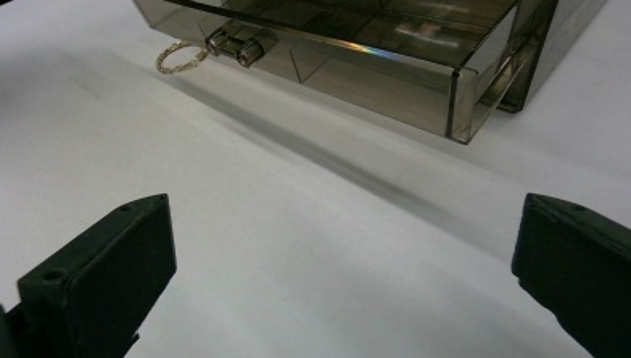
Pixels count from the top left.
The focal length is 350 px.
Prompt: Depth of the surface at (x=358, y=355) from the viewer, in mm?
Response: About 115 millimetres from the camera.

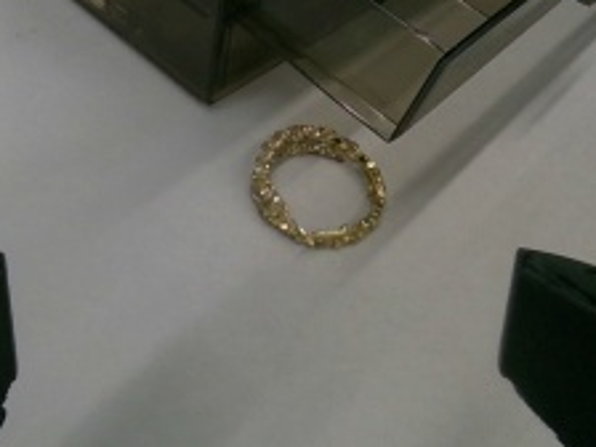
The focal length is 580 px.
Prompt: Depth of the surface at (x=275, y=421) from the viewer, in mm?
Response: About 149 millimetres from the camera.

